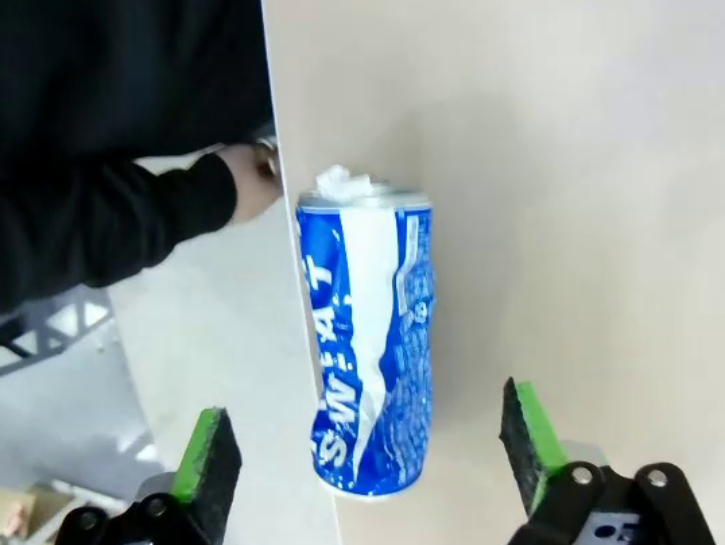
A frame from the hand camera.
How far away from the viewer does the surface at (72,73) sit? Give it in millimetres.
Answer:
201 millimetres
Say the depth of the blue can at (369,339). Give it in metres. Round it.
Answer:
0.17 metres
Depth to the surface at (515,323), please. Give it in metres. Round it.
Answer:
0.20 metres
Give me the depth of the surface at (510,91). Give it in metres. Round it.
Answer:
0.18 metres
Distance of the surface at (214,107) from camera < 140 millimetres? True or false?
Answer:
False
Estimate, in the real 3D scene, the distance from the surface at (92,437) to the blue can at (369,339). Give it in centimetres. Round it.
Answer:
192 centimetres
